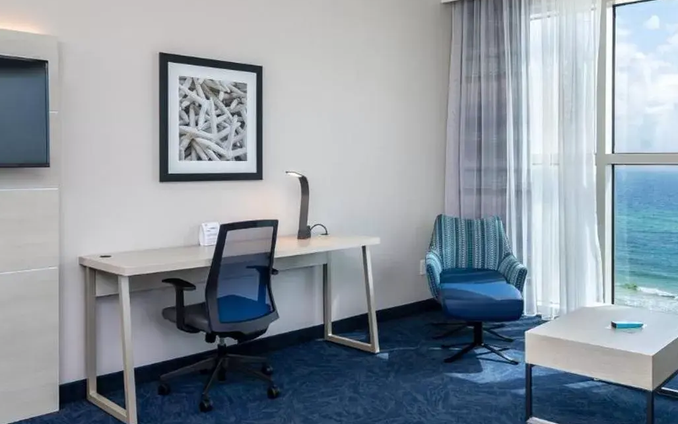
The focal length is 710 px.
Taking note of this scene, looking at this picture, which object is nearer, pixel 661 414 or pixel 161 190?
pixel 661 414

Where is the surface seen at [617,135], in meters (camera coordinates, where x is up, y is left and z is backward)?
(0.58, -2.15, -5.44)

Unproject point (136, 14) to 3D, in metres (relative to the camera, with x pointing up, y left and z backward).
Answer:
(1.13, 1.17, -4.23)

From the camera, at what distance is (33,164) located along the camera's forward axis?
3.59 m

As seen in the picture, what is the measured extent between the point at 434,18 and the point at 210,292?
11.5ft

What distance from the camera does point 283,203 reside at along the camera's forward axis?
5006 mm

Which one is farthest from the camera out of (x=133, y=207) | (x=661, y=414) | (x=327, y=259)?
(x=327, y=259)

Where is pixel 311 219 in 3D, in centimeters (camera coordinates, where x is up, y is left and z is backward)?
(-6, 20, -517)

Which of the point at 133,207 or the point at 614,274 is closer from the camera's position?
the point at 133,207

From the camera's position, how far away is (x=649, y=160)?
17.0 ft

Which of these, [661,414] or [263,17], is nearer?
[661,414]

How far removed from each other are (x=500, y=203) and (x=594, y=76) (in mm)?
1217

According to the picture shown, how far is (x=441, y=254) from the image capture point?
5.42m

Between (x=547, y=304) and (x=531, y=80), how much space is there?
1796 mm

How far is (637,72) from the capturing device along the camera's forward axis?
5.48 metres

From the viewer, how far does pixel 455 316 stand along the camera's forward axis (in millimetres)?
4549

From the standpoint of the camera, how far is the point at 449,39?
6.30 meters

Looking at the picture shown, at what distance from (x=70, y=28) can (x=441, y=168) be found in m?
3.38

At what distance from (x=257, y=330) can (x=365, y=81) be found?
2429mm

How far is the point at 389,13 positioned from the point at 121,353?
335 centimetres

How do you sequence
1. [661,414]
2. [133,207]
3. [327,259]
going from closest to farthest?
[661,414]
[133,207]
[327,259]

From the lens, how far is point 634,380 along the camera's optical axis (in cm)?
303

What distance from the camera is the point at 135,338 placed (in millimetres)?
4192
